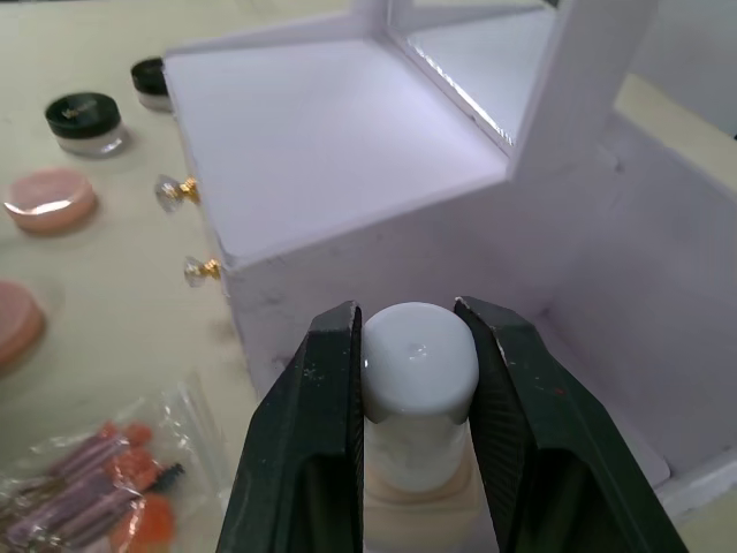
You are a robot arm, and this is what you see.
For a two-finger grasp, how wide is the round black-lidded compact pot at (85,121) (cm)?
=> approximately 5.1 cm
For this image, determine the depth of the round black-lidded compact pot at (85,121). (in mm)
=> approximately 352 mm
